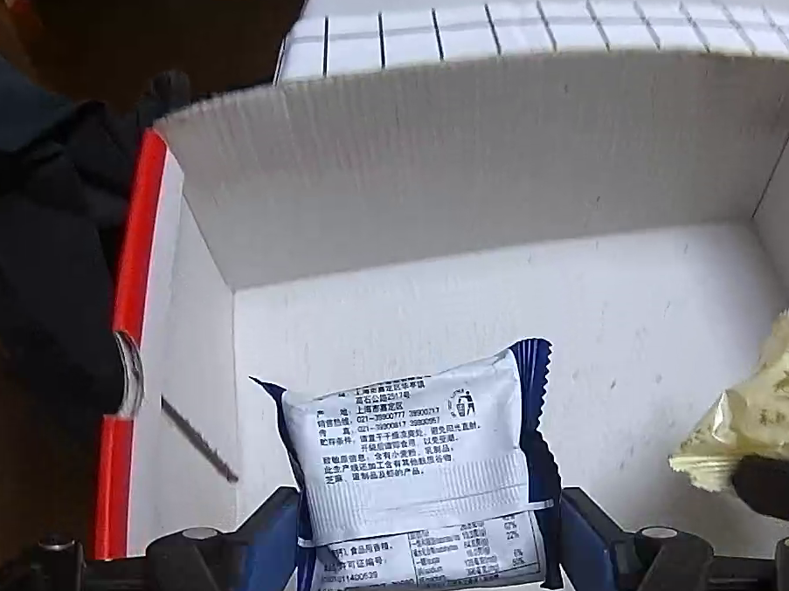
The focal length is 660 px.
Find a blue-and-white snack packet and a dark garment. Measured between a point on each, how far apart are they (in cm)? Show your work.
Blue-and-white snack packet: pixel (428, 478), depth: about 13.9 cm
Dark garment: pixel (31, 171), depth: about 57.2 cm
Difference in the image plane: about 46.2 cm
Depth difference = 57.2 - 13.9 = 43.3 cm
Total distance = sqrt(difference in the image plane^2 + depth difference^2) = sqrt(46.2^2 + 43.3^2) = 63.3 cm
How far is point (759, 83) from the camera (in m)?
0.231
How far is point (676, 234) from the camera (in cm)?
30.5
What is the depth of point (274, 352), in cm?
28.4
